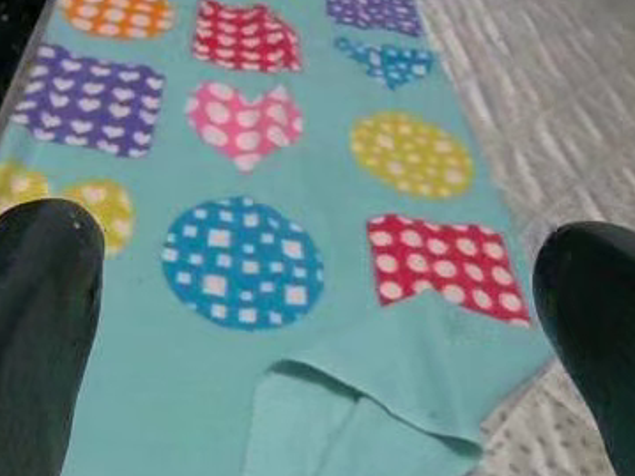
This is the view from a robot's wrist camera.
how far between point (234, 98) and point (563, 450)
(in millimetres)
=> about 432 millimetres
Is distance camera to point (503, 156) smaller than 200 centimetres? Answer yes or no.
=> yes
